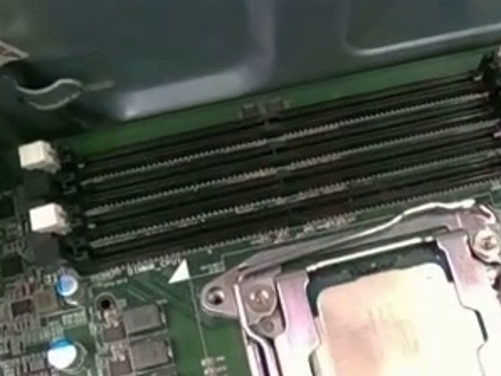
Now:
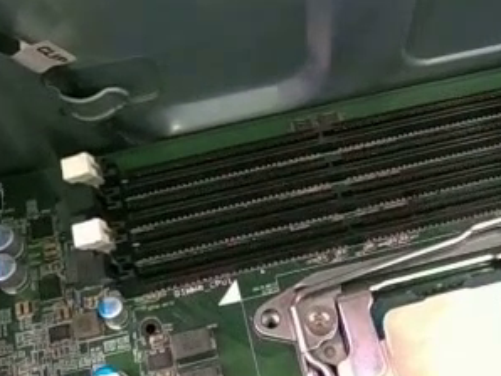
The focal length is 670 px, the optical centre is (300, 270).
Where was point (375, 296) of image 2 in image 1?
[311, 275]
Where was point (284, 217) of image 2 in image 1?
[231, 200]
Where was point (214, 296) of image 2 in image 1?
[164, 274]
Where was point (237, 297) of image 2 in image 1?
[186, 276]
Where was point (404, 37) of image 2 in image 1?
[344, 30]
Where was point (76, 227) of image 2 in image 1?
[33, 211]
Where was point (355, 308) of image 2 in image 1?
[293, 286]
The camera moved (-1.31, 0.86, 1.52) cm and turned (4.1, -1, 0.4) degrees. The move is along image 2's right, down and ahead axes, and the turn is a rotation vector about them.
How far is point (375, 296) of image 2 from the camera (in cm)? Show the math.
In image 1: (311, 275)
Lens distortion: small
Without the rotation = (311, 275) rotated by (-4.1, 1, -0.4) degrees = (323, 323)
Shift in x = 323 - 375 = -52 px
Pixels from centre = 323 - 300 = 23 px
Depth = (focal length * move right - pixels from centre * move ahead) / shift = (670 * (-1.31) - 23 * 1.52) / (-52) = (-877.7 - 34.96) / (-52) = -912.66 / (-52) = 17.6 cm
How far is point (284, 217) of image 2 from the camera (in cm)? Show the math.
In image 1: (231, 200)
Lens distortion: small
Without the rotation = (231, 200) rotated by (-4.1, 1, -0.4) degrees = (243, 249)
Shift in x = 243 - 284 = -41 px
Pixels from centre = 243 - 300 = -57 px
Depth = (focal length * move right - pixels from centre * move ahead) / shift = (670 * (-1.31) - (-57) * 1.52) / (-41) = (-877.7 - (-86.64)) / (-41) = -791.06 / (-41) = 19.3 cm
